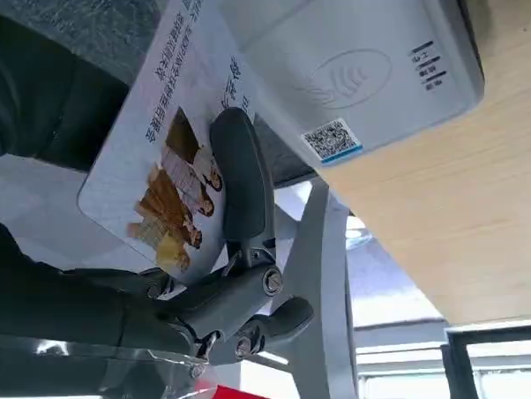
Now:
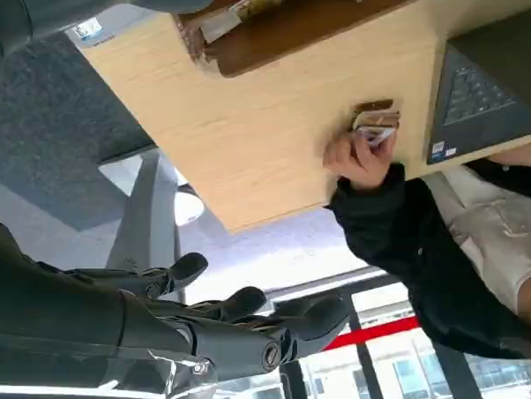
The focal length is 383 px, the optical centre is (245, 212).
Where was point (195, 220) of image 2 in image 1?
[363, 244]
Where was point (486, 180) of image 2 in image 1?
out of view
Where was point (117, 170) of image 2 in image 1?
[289, 197]
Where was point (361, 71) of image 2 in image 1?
out of view
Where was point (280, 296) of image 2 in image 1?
[458, 326]
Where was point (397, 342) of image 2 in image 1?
out of view
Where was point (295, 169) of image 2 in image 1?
out of view
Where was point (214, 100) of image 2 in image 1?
[502, 200]
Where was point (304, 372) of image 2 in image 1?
out of view
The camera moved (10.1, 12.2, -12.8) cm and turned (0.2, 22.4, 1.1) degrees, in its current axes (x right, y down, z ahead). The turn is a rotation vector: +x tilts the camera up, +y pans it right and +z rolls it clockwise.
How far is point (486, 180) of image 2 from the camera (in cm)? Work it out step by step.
Same point in image 1: out of view, so can't triangulate
Depth by eye ≈ 75.1 cm
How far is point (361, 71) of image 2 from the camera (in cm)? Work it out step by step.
Same point in image 1: out of view, so can't triangulate
Depth by eye ≈ 44.6 cm
